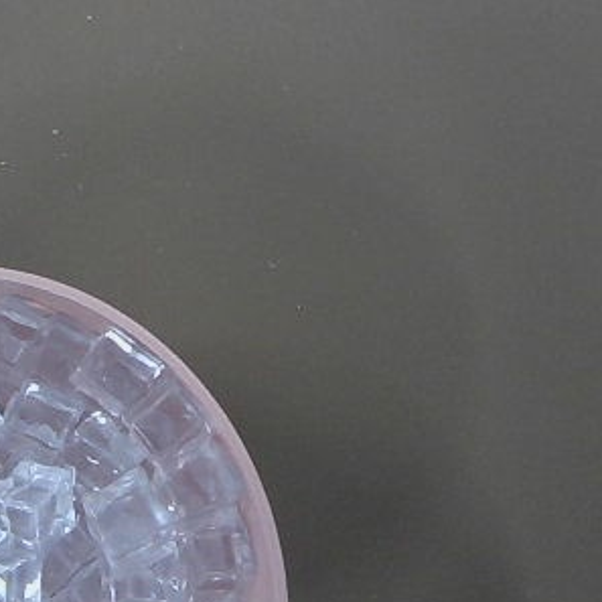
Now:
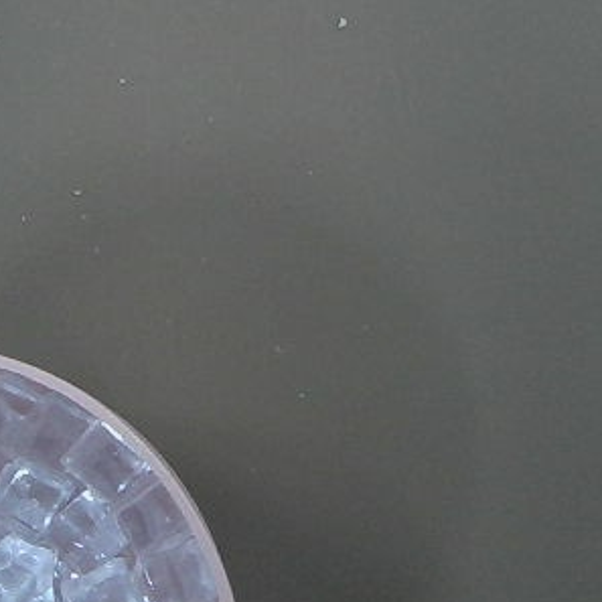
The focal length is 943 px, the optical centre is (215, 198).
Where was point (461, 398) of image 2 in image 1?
[454, 291]
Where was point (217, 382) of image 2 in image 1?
[213, 303]
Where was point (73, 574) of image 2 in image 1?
[94, 489]
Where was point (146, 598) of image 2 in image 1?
[169, 506]
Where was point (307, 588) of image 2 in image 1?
[322, 496]
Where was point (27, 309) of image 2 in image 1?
[15, 252]
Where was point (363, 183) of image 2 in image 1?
[338, 93]
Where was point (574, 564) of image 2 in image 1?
[581, 440]
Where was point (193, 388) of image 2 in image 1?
[190, 312]
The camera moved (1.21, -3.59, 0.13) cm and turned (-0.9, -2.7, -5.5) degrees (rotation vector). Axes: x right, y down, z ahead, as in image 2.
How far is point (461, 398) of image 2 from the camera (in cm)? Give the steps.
In image 1: (454, 291)
Lens distortion: small
With the camera's turn undone = (454, 291) rotated by (0.9, 2.7, 5.5) degrees = (492, 302)
Disparity in y = 302 - 398 = -96 px
Pixels from centre = 302 - 198 = 104 px
Depth = (focal length * move down - pixels from centre * move ahead) / disparity = (943 * (-3.59) - 104 * 0.13) / (-96) = (-3385.37 - 13.52) / (-96) = -3398.89 / (-96) = 35.4 cm
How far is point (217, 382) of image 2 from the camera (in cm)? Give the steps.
In image 1: (213, 303)
Lens distortion: small
With the camera's turn undone = (213, 303) rotated by (0.9, 2.7, 5.5) degrees = (248, 290)
Disparity in y = 290 - 382 = -92 px
Pixels from centre = 290 - 198 = 92 px
Depth = (focal length * move down - pixels from centre * move ahead) / disparity = (943 * (-3.59) - 92 * 0.13) / (-92) = (-3385.37 - 11.96) / (-92) = -3397.33 / (-92) = 36.9 cm
